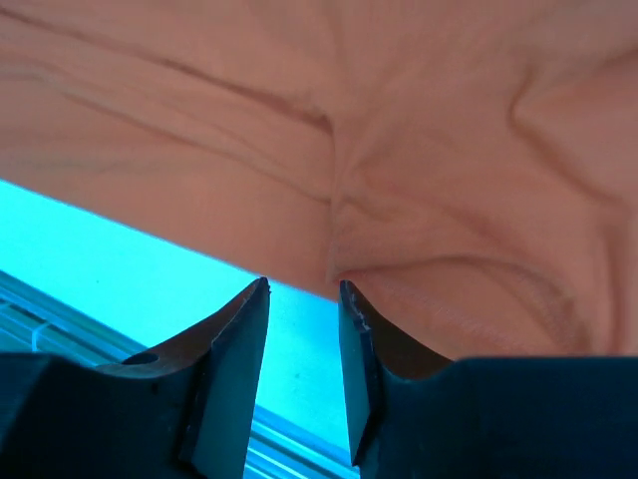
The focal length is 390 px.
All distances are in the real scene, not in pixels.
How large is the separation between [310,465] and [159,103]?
0.869 ft

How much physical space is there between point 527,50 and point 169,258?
0.238m

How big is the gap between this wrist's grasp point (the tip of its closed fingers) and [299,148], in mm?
95

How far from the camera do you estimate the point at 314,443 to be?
0.909 feet

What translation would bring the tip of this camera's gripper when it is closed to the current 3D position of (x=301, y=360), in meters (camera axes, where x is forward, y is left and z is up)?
(0.110, 0.006, -0.060)

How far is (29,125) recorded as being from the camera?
26.7 cm

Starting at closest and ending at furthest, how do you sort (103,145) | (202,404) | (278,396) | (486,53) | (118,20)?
(202,404) → (486,53) → (118,20) → (103,145) → (278,396)

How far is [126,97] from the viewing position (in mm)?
232

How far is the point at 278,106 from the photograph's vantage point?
216 mm

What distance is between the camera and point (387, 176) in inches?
7.80

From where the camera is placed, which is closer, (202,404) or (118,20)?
(202,404)

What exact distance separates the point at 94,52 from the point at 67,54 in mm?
18

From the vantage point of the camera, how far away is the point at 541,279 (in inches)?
7.31

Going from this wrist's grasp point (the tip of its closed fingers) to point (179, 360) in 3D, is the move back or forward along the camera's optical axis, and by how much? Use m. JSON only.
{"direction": "back", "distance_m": 0.076}

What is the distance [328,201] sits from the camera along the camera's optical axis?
215 millimetres

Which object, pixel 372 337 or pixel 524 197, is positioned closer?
pixel 372 337

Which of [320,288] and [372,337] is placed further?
[320,288]

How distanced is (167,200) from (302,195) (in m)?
0.093

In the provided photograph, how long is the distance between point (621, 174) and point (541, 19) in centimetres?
7.5

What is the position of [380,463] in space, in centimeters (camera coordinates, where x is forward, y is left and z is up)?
(7.2, -1.1, -4.0)

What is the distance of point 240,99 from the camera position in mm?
220

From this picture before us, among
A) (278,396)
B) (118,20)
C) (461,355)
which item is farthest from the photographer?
(278,396)

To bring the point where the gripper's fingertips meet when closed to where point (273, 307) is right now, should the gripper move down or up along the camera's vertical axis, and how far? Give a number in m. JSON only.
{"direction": "down", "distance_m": 0.024}

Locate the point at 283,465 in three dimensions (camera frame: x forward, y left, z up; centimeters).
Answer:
(29.4, 2.7, -16.7)

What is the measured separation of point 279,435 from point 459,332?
16.1 centimetres

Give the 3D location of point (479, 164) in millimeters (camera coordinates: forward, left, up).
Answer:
(186, -77, 39)

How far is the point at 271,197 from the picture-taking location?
229 mm
